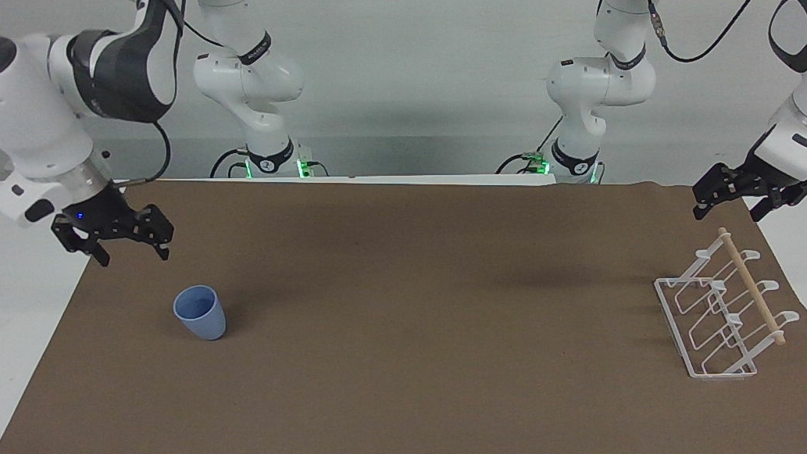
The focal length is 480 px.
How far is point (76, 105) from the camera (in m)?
0.58
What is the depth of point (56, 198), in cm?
58.5
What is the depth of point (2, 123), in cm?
50.5
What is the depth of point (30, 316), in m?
0.99
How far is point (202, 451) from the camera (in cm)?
84.6
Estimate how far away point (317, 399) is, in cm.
90.5
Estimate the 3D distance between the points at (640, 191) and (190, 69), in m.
1.13
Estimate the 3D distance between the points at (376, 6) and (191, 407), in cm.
126.1
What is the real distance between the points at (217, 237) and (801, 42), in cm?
109.1
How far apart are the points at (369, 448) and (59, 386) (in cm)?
60.2
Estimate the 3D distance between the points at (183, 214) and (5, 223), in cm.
40.7
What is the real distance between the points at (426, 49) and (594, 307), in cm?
106.2
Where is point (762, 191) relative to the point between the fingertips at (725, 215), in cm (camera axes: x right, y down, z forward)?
0.8, -2.5, -6.8
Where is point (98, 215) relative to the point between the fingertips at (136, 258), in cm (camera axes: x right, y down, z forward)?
2.5, -5.2, -12.9
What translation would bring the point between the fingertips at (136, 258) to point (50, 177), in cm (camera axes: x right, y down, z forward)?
1.6, -8.7, -20.1
